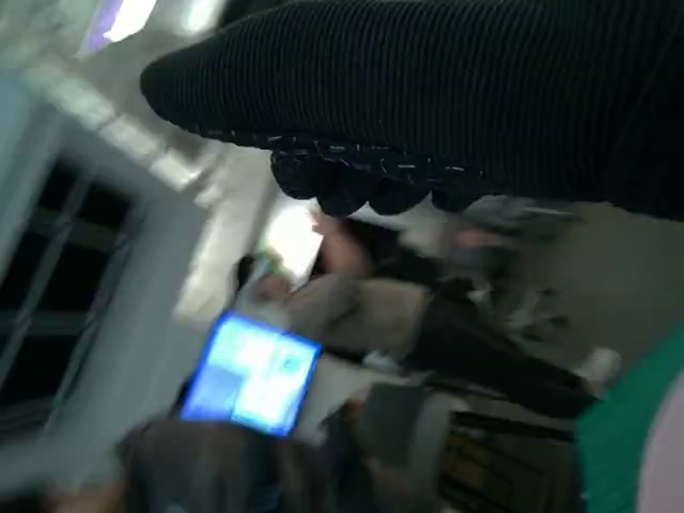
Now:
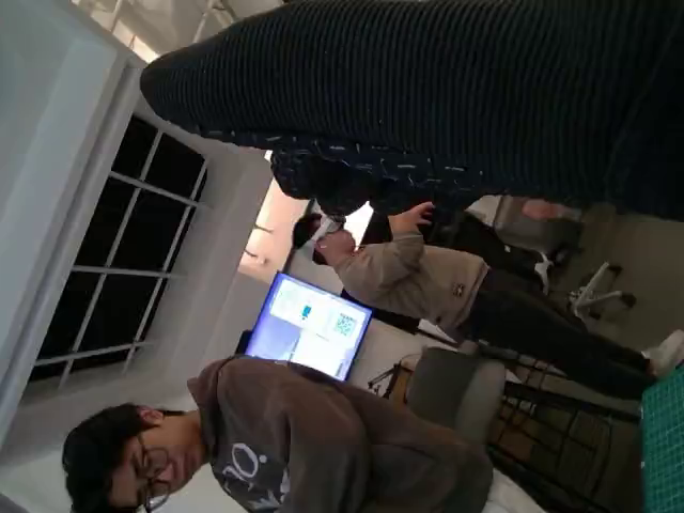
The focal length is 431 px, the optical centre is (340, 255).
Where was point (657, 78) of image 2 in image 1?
on the gripper
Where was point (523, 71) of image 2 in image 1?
on the gripper
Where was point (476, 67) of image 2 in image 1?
on the gripper
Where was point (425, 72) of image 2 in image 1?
on the gripper
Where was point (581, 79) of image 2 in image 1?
on the gripper
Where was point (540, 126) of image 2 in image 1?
on the gripper
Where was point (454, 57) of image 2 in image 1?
on the gripper
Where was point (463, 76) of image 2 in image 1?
on the gripper
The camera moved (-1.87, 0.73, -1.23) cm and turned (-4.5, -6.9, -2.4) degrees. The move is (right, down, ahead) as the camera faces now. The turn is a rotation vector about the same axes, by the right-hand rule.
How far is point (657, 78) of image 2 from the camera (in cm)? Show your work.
Same point in image 1: it moves with the camera, so can't triangulate
Depth ≈ 5.2 cm
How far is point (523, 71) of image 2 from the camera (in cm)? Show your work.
Same point in image 1: it moves with the camera, so can't triangulate
Depth ≈ 6.0 cm
